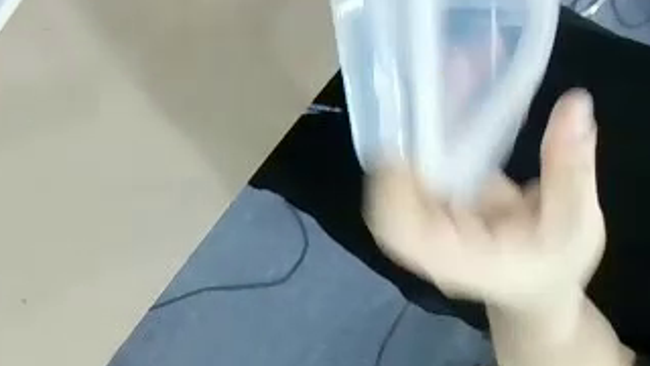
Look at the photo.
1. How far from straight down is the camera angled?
41°
